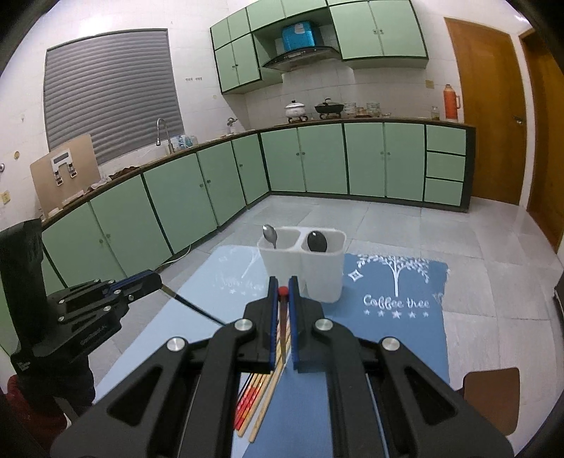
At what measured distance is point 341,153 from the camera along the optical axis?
185.9 centimetres

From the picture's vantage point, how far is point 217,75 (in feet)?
6.96

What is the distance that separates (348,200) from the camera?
6.698 ft

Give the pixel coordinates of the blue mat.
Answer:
(398, 310)

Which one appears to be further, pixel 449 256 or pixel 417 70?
pixel 417 70

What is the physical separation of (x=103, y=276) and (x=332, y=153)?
2142mm

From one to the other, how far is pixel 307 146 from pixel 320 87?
32.87 inches

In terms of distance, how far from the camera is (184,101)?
6.143ft

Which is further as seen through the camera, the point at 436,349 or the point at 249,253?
the point at 249,253

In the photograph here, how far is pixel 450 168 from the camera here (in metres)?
1.35

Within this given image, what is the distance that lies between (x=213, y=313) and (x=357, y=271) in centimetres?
32.0

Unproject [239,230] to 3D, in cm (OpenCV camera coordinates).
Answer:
(-37.7, 0.1, 186.2)

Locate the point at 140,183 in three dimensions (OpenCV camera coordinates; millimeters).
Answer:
(-990, -333, 1246)

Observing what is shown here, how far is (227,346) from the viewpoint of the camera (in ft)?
0.23

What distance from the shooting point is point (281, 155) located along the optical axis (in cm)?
220.0

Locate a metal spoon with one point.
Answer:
(270, 235)

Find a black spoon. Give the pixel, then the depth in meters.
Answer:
(316,241), 0.384 meters

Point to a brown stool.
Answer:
(494, 402)

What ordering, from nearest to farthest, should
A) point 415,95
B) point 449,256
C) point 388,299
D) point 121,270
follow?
1. point 388,299
2. point 449,256
3. point 121,270
4. point 415,95

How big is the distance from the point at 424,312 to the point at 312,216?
157.9 centimetres

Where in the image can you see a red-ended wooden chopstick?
[283, 328]

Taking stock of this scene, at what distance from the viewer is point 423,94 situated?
1.51 meters
